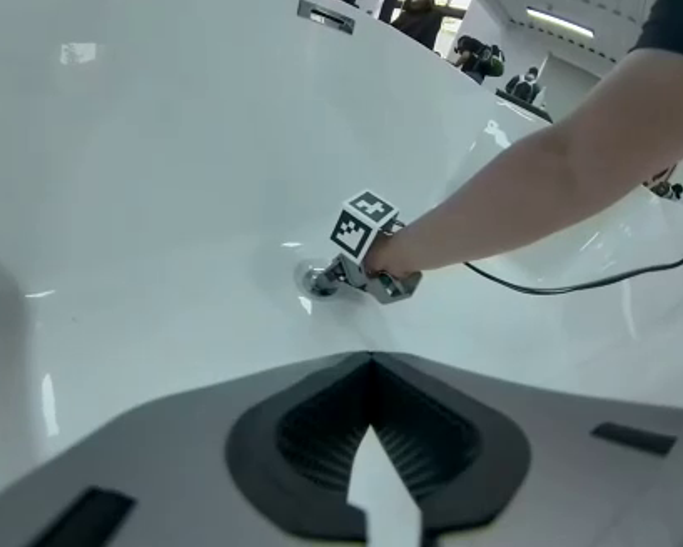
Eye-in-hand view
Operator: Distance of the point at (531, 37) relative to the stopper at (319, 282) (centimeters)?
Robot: 522.9 cm
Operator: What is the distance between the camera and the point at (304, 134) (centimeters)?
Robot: 34.8 cm
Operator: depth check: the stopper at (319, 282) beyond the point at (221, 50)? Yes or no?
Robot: yes
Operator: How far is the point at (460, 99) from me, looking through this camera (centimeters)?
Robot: 49.6 cm
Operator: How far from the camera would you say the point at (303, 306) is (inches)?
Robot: 16.9 in
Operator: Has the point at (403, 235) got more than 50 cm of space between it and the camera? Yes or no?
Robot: no
